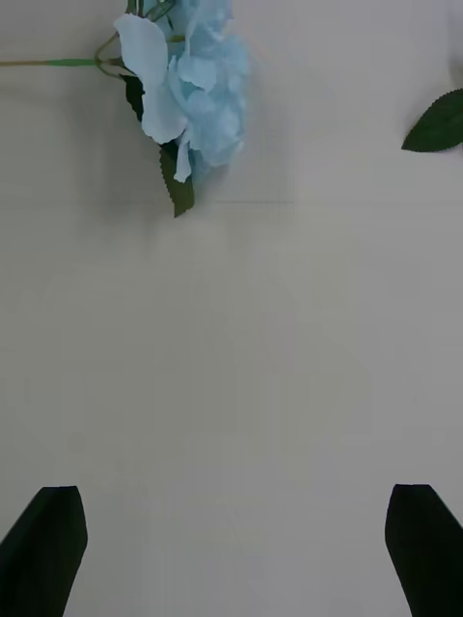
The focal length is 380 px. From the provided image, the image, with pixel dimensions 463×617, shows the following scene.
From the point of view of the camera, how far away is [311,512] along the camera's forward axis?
1.005 ft

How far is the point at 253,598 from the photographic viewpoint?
298 mm

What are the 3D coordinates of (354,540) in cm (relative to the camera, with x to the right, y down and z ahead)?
(10.5, 19.0, 30.8)

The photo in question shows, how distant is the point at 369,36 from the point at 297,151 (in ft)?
0.427

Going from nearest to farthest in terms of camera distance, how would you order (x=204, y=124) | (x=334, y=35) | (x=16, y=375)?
(x=204, y=124), (x=16, y=375), (x=334, y=35)

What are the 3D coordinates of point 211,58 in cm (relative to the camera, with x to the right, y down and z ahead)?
(-0.9, -15.6, 23.3)

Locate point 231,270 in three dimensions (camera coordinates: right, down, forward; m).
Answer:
(0.004, -0.032, 0.313)

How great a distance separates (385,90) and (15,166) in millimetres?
323

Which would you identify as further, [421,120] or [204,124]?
[421,120]

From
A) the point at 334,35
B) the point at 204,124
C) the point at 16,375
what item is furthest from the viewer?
the point at 334,35

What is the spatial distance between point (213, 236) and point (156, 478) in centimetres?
19.9

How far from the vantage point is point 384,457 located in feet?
1.031

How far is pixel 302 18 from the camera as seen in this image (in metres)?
0.332

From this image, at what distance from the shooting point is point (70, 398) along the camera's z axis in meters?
0.296

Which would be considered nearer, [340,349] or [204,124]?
[204,124]

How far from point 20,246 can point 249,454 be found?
247 millimetres

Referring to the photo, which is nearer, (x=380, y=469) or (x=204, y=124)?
(x=204, y=124)

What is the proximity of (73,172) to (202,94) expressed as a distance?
0.431 feet

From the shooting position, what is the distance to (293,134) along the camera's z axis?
32.5 cm

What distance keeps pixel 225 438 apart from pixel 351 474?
11.0cm

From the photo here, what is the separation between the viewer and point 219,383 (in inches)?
12.06

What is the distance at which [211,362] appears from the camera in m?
0.307

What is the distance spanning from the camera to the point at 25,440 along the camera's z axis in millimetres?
291
